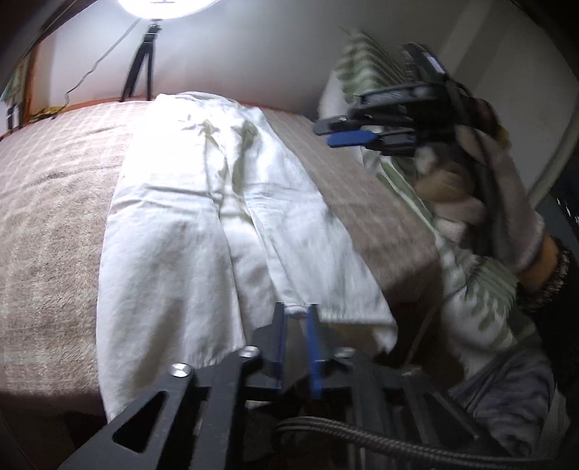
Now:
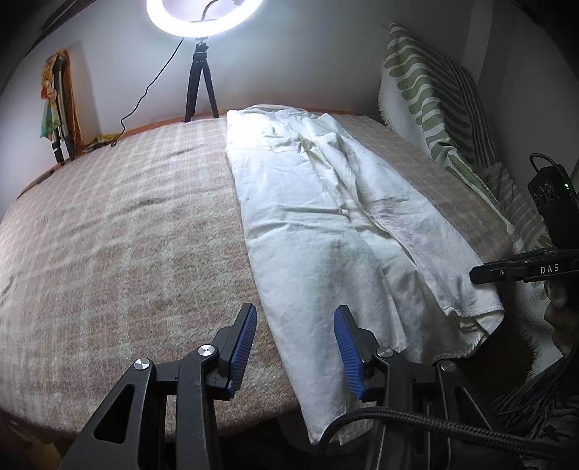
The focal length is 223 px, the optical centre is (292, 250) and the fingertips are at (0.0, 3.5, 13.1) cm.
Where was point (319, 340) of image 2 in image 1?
[118, 320]
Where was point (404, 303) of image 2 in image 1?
[252, 300]
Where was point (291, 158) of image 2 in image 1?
[187, 142]
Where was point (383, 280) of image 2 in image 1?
[227, 270]
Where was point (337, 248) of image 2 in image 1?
[180, 229]
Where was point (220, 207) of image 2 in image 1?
[105, 184]
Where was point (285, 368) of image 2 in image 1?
[96, 344]
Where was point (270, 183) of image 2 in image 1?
[151, 163]
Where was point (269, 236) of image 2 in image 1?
[123, 212]
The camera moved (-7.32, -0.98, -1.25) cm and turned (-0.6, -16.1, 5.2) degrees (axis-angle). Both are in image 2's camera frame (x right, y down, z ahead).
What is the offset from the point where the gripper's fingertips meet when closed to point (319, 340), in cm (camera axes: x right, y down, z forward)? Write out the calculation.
Match in image 1: (118, 320)
Lens distortion: too large to triangulate
Depth ≈ 12.0 cm
Right of the camera ≈ 1.6 cm
Down from the camera ≈ 5.1 cm
From the fingertips = (right, down, depth) − fingertips = (1.6, 5.1, 12.0) − (0.0, 3.5, 13.1) = (1.6, 1.6, -1.1) cm
Would closing now pinch that exact spot? maybe
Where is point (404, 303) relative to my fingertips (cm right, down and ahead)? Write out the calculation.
Match in image 1: (252, 300)
Lens distortion: too large to triangulate
Depth ≈ 16.1 cm
Right of the camera ≈ 9.1 cm
Down from the camera ≈ 4.3 cm
From the fingertips = (right, down, depth) − fingertips = (9.1, 4.3, 16.1) − (0.0, 3.5, 13.1) = (9.1, 0.8, 3.0) cm
Would closing now pinch that exact spot? no
